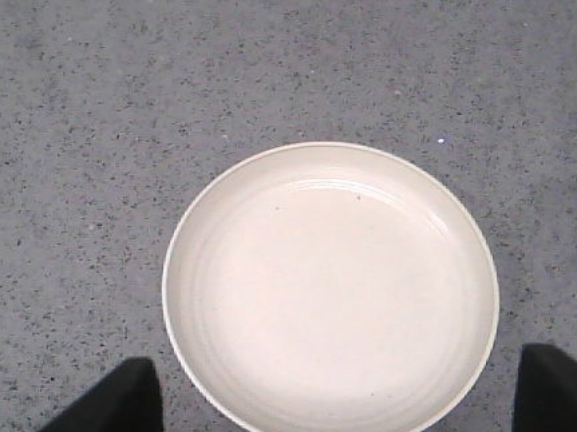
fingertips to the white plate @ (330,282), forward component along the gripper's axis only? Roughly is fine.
Roughly 26 centimetres

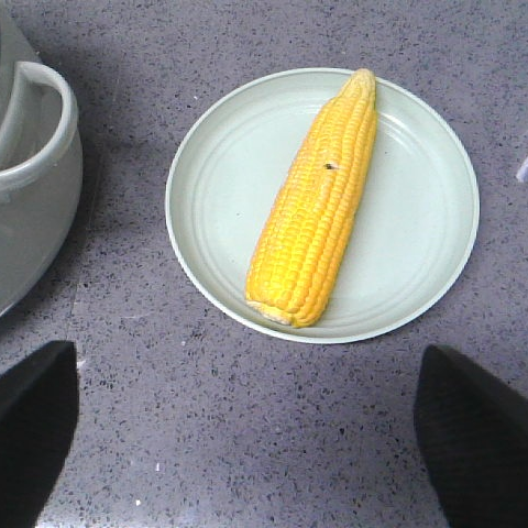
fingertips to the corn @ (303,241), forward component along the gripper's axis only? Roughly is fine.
Roughly 19 centimetres

